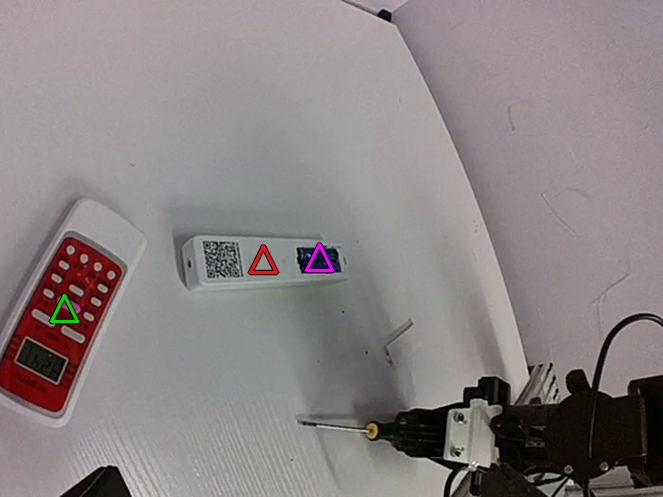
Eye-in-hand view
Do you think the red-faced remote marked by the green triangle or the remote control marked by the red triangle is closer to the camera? red-faced remote
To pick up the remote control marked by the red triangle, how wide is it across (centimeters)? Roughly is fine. 4
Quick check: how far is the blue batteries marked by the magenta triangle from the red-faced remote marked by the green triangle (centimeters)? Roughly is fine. 20
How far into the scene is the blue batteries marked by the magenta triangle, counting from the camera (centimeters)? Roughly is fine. 34
